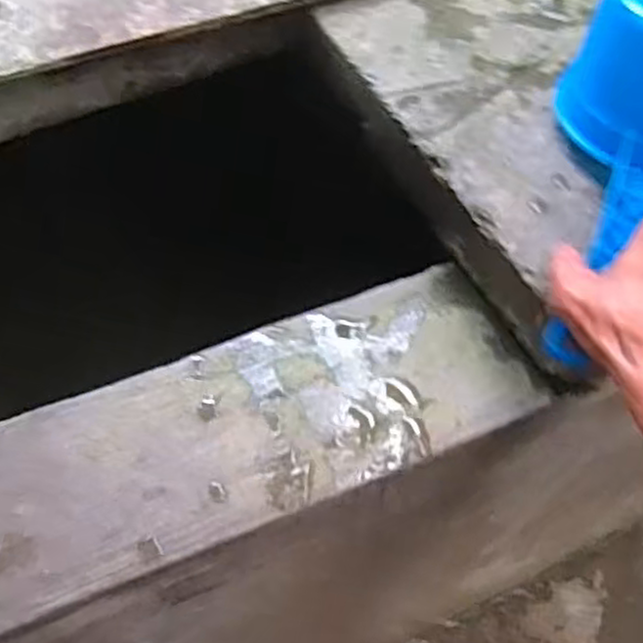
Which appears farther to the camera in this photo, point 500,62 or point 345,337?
point 500,62

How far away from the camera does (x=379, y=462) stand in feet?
1.649

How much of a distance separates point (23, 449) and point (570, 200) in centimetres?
42.7

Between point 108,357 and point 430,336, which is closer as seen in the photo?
point 430,336

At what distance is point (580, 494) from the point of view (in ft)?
2.763

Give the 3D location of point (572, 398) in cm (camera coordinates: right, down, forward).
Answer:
(18.4, 5.8, 53.5)

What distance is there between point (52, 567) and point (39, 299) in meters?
0.411

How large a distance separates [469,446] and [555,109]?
27.3 cm

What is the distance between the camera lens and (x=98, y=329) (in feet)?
2.736

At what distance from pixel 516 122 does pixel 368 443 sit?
11.01 inches

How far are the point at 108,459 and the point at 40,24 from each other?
1.288ft

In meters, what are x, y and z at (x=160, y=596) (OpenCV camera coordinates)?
(-0.111, 0.191, 0.489)

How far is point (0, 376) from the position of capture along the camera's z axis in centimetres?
78.5

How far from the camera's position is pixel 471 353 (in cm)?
55.6

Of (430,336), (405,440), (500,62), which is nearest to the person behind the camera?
(405,440)

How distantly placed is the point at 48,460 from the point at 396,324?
0.274m

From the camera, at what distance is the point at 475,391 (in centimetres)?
53.5

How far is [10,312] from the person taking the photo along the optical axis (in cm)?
78.4

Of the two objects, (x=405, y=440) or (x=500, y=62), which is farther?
(x=500, y=62)

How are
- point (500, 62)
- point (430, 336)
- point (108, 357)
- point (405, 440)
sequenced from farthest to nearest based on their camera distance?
point (108, 357) → point (500, 62) → point (430, 336) → point (405, 440)

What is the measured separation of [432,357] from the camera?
1.818ft

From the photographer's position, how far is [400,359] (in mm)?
553

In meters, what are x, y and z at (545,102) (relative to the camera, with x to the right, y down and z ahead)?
(0.178, -0.172, 0.597)
